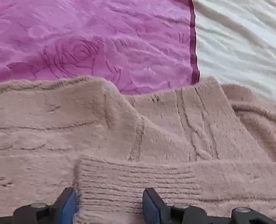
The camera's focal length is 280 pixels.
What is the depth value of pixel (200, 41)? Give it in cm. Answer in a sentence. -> The camera sees pixel (200, 41) at a depth of 40.7cm.
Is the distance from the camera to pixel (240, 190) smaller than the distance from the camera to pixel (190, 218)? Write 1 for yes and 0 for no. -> 0
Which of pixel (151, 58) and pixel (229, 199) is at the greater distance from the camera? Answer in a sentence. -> Of pixel (151, 58) and pixel (229, 199), the one with the larger depth is pixel (151, 58).
